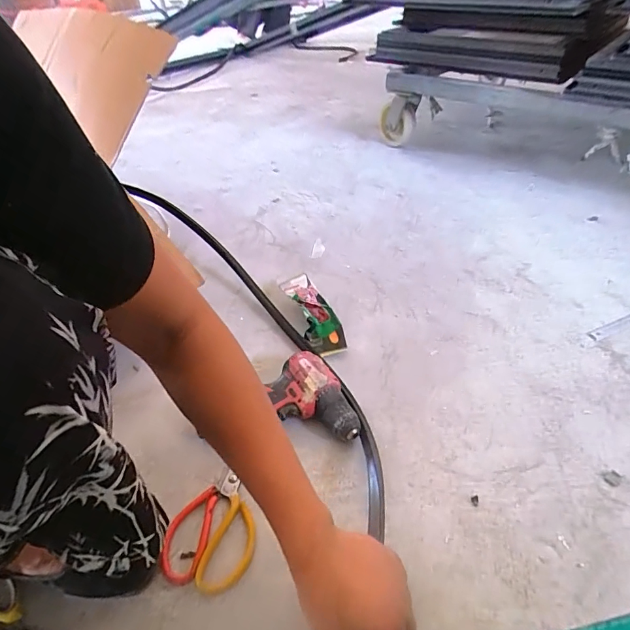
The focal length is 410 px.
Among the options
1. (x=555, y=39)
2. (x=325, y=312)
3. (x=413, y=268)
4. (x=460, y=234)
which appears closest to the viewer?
(x=325, y=312)

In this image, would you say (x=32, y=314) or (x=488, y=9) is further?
(x=488, y=9)

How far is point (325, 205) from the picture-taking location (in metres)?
1.085

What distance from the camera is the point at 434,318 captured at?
2.407ft

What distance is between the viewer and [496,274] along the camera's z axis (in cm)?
82.1

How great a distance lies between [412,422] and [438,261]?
0.412m

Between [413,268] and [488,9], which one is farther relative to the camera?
[488,9]

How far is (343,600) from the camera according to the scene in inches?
12.21

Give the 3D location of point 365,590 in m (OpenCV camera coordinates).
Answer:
(0.040, 0.218, 0.320)

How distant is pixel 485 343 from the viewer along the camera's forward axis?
68.6 cm

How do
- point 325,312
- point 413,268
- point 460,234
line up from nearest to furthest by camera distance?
point 325,312, point 413,268, point 460,234

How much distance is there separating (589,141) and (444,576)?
1.212m

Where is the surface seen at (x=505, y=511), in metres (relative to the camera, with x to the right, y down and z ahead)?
(0.225, 0.232, 0.478)

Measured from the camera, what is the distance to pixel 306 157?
4.499 feet

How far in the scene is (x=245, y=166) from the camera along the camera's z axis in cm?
135.9

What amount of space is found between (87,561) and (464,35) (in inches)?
58.98

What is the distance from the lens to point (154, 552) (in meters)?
0.271

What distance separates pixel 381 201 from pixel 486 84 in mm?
492

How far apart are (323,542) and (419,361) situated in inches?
15.19

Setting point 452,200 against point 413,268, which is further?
point 452,200

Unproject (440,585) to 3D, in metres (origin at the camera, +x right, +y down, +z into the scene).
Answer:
(0.134, 0.289, 0.433)

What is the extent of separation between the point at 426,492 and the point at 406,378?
179mm

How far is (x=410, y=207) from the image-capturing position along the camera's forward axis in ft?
3.540
